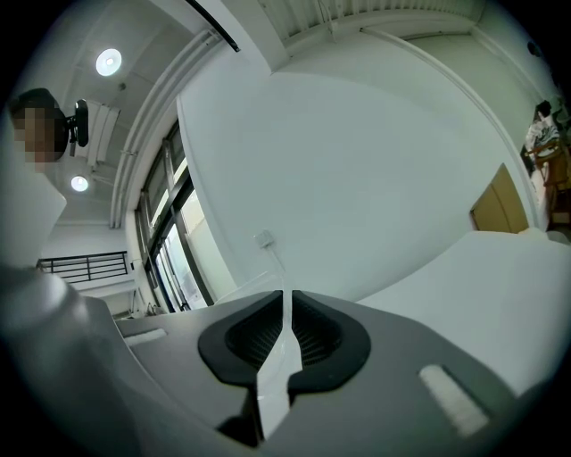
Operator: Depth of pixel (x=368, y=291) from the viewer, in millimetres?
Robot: 569 millimetres.
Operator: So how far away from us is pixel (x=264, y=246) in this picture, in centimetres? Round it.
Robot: 78 centimetres.
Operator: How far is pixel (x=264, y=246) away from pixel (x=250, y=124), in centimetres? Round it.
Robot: 87 centimetres.
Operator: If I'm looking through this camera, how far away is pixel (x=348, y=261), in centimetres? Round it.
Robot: 61 centimetres.
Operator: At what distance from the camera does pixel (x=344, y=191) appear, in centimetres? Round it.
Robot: 62 centimetres.
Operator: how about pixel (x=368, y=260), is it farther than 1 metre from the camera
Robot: No.
